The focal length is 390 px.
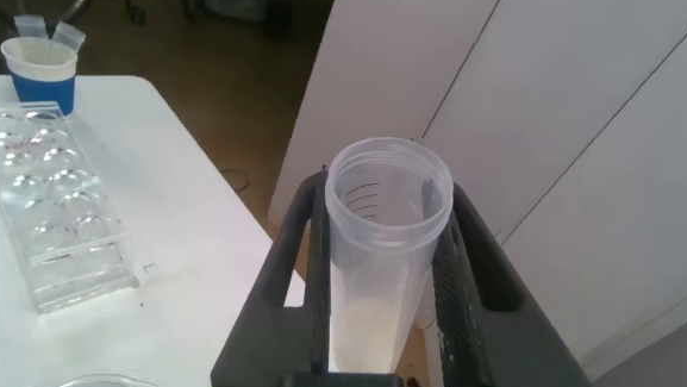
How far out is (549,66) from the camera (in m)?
0.933

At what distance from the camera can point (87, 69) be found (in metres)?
2.032

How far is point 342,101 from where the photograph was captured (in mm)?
1234

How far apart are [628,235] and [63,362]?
0.891 m

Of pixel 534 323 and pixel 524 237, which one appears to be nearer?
pixel 534 323

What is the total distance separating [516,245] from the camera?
1041 millimetres

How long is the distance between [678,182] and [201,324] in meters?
0.807

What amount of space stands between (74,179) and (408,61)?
937 mm

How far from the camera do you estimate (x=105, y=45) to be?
228.1cm

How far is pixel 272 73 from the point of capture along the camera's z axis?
2705mm

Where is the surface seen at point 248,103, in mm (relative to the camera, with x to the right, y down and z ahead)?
(-561, -533, 2304)

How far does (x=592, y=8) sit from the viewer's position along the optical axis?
0.853m

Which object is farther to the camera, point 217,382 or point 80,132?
point 80,132

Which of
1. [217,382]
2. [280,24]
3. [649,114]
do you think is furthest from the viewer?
[280,24]

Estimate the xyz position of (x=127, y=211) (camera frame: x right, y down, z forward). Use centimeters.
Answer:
(-26.4, 2.2, 47.4)

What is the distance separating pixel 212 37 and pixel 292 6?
32.77 inches

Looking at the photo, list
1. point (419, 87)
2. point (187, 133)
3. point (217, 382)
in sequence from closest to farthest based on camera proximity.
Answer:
point (217, 382) → point (187, 133) → point (419, 87)

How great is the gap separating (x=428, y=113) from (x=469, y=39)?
242mm

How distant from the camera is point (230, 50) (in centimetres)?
276.9

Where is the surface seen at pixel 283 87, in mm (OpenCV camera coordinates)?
(-395, -705, 2602)

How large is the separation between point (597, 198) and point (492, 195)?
11.74 inches

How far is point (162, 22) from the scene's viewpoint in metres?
2.767
